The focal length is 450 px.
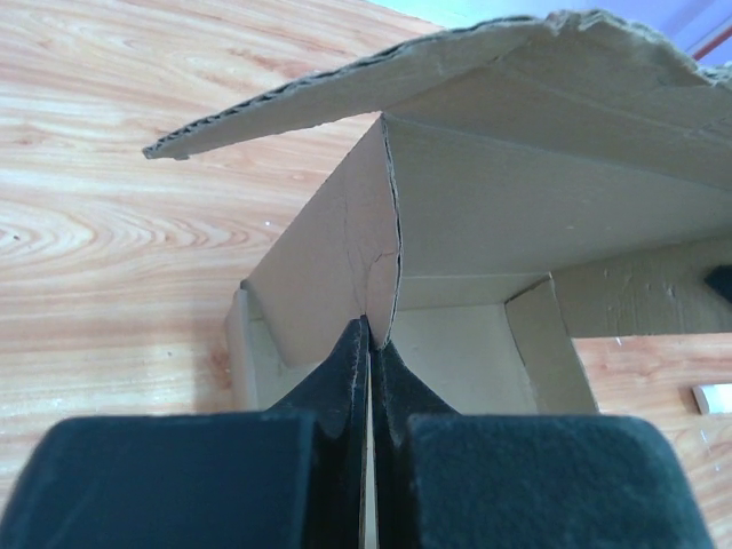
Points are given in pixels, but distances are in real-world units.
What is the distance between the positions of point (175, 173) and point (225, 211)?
4.7 cm

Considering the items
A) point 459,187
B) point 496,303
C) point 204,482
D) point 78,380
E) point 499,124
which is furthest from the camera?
point 496,303

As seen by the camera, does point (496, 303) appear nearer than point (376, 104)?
No

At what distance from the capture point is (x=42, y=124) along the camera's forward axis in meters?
0.309

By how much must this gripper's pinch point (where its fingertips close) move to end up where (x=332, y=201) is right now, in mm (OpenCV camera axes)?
(-13, -45, 5)

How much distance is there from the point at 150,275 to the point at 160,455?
0.987 feet

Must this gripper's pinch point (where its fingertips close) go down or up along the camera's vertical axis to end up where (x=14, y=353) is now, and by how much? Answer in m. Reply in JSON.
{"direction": "down", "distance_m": 0.025}

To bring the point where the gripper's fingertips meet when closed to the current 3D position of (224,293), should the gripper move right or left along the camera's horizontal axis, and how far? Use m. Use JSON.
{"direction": "left", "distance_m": 0.105}

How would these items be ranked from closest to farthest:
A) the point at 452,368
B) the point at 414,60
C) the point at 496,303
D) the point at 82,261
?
the point at 414,60
the point at 82,261
the point at 452,368
the point at 496,303

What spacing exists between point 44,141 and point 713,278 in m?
0.441

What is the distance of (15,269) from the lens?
26.9 cm

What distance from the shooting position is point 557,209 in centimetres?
20.1

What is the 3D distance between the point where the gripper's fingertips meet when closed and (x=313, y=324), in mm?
45

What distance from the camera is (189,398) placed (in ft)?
0.923

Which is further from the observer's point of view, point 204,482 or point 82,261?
point 82,261

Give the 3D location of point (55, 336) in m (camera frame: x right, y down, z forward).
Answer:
(-0.190, 0.035, 0.264)

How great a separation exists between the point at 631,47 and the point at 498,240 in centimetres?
15.2

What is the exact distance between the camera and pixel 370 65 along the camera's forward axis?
0.090 metres

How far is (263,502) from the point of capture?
30mm

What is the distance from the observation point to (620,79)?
3.96 inches

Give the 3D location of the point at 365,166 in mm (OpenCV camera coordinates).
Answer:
(-2, -32, 129)

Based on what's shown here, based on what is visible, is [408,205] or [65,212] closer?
[408,205]

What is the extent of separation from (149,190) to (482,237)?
0.793 ft

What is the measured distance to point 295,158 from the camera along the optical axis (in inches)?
15.33

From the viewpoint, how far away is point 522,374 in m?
0.389

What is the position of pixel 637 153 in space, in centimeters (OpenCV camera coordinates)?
(8.8, -4.1, 14.6)

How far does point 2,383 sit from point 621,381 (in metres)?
0.506
